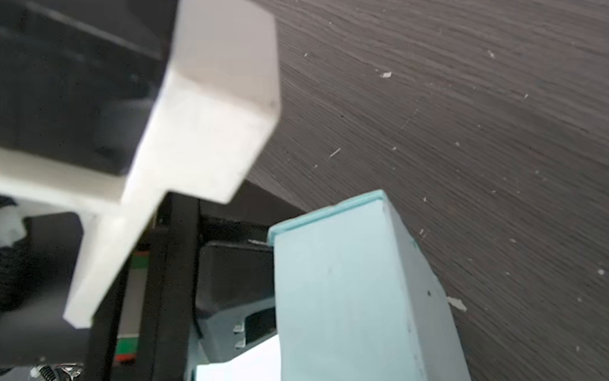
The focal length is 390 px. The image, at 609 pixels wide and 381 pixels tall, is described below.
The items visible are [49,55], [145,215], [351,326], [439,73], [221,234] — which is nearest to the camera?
[49,55]

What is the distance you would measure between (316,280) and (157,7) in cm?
7.5

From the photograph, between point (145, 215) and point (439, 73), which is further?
point (439, 73)

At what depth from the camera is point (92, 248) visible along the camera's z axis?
93mm

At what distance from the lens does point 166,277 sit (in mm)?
118

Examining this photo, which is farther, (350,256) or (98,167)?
(350,256)

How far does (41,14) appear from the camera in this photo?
0.177 ft

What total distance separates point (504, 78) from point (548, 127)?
3.4cm

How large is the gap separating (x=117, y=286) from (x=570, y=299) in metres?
0.187

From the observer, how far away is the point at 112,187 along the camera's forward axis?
7.1cm

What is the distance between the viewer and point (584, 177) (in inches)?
7.08

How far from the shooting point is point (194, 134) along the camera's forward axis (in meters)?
0.064

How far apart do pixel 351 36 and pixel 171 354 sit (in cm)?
23.2

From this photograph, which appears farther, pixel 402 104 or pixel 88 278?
pixel 402 104

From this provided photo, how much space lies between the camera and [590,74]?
0.609 ft

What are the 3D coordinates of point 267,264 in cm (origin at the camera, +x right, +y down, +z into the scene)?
(-1.2, 2.3, 12.8)

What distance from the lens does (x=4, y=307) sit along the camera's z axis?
0.400ft

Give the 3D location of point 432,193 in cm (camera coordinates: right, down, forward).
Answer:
(7.3, 0.2, 22.1)

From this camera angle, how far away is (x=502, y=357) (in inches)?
7.36

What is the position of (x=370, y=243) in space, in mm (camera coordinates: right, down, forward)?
(18, 14, 106)

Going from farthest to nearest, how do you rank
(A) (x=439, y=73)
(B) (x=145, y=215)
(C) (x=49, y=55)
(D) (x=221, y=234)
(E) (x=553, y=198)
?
(A) (x=439, y=73)
(E) (x=553, y=198)
(D) (x=221, y=234)
(B) (x=145, y=215)
(C) (x=49, y=55)

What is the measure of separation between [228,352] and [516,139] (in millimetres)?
169

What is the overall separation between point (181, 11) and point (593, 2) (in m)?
0.214
